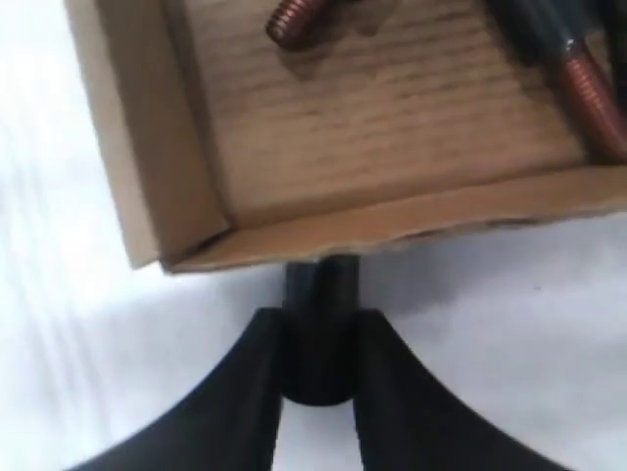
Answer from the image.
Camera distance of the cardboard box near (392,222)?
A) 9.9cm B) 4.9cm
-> A) 9.9cm
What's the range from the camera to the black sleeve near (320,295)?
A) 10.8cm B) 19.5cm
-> A) 10.8cm
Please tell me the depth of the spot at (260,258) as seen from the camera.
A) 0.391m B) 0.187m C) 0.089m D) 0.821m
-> C) 0.089m
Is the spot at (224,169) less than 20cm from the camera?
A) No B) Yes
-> B) Yes
